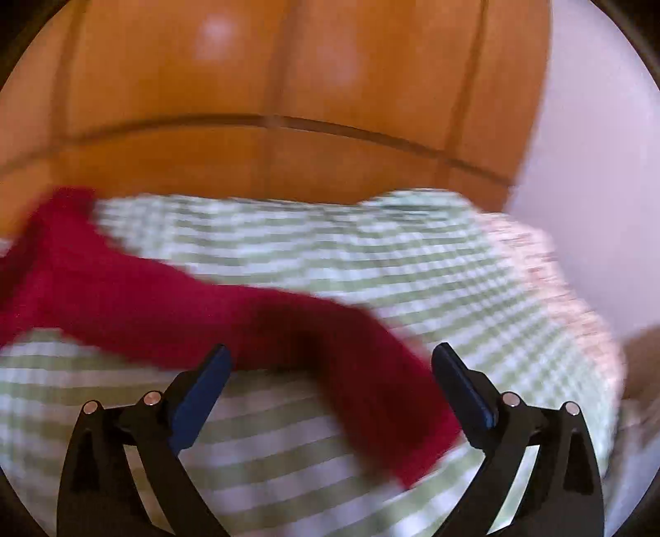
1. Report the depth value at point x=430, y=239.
35.8 cm
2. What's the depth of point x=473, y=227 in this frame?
43.4 cm
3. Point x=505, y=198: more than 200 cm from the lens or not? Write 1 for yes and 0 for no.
0
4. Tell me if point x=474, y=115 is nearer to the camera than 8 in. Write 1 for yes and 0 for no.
0
